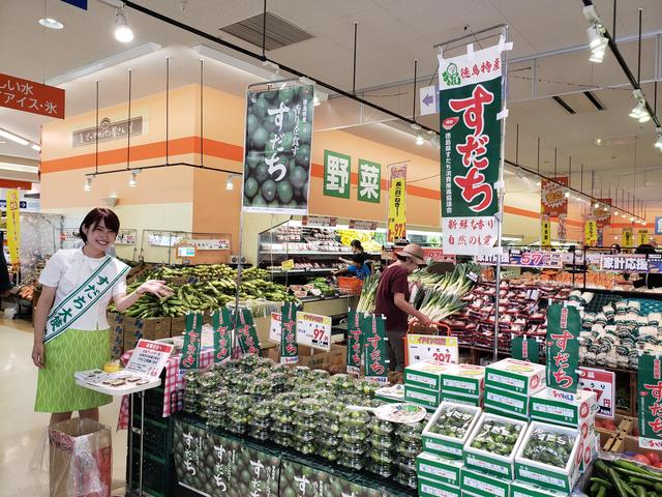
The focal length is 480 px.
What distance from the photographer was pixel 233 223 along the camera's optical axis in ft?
33.8

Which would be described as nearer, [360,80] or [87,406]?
[87,406]

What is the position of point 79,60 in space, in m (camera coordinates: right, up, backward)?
(-4.42, 3.30, -8.47)

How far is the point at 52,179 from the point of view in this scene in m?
13.2

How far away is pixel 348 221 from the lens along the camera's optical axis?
39.5 feet

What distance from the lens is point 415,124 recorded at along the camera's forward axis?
848 cm

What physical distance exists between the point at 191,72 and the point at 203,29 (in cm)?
205

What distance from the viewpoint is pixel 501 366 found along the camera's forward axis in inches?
88.2

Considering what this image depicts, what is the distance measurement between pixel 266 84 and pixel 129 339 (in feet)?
13.4

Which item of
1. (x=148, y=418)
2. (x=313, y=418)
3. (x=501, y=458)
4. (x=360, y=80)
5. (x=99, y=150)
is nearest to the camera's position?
(x=501, y=458)

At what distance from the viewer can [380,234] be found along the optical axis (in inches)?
538

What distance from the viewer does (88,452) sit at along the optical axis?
9.20 ft

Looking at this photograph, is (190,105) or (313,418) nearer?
(313,418)

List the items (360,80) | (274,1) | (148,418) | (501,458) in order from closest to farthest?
(501,458) → (148,418) → (274,1) → (360,80)

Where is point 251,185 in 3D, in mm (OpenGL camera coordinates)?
(-570, 451, -3473)

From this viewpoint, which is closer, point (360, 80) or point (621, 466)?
point (621, 466)

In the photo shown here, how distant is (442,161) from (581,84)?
7.34 meters

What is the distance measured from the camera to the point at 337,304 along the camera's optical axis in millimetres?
8875

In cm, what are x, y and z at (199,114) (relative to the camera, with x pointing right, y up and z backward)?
(-262, 266, -959)

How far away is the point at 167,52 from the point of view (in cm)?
808

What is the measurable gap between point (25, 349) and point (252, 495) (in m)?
6.80

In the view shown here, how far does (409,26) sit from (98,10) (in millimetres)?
4257

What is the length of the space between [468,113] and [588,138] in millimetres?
12161
